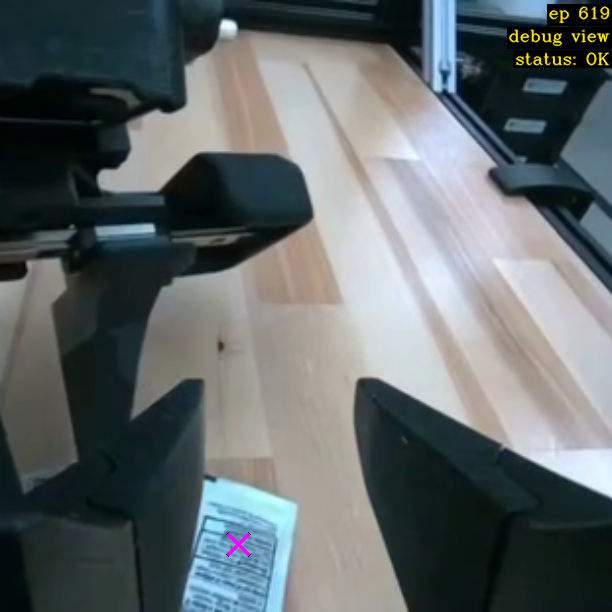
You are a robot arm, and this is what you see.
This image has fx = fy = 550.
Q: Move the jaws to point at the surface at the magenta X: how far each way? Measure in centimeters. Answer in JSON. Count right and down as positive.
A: {"right_cm": -0.9, "down_cm": 5.9}
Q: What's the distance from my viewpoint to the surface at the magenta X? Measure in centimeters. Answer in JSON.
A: {"value_cm": 15.5}
